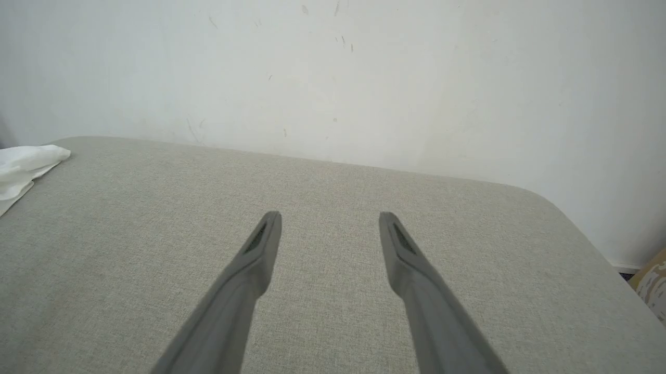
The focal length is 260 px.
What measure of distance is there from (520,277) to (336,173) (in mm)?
294

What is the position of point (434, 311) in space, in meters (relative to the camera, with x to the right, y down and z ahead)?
(0.026, 0.032, 0.065)

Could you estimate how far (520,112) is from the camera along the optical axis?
523 millimetres

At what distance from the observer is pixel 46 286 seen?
0.239 m

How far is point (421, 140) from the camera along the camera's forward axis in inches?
23.30

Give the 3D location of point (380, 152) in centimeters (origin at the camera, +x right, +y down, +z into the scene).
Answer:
(11.8, -8.4, 62.5)

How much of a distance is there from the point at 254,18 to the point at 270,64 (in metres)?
0.088

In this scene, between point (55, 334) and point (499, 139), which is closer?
point (55, 334)

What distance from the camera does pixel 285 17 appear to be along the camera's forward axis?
1.625ft

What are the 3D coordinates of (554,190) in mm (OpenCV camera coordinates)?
(543, 8, 608)

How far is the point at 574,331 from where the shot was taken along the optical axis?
0.238 metres

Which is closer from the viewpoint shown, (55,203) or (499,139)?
(55,203)

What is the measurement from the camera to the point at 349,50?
51.0cm

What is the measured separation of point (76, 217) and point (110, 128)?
1.823ft

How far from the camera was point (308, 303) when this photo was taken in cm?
24.4

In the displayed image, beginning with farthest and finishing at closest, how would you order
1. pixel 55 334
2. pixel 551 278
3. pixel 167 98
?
pixel 167 98
pixel 551 278
pixel 55 334

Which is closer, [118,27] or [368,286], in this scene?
[368,286]

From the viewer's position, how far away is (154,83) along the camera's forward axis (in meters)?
0.619

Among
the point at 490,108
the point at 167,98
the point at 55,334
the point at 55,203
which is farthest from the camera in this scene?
the point at 167,98

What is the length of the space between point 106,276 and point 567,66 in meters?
0.773

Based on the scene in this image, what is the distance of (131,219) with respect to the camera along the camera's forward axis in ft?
1.025

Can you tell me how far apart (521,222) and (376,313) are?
11.27 inches

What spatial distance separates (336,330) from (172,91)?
2.195 ft
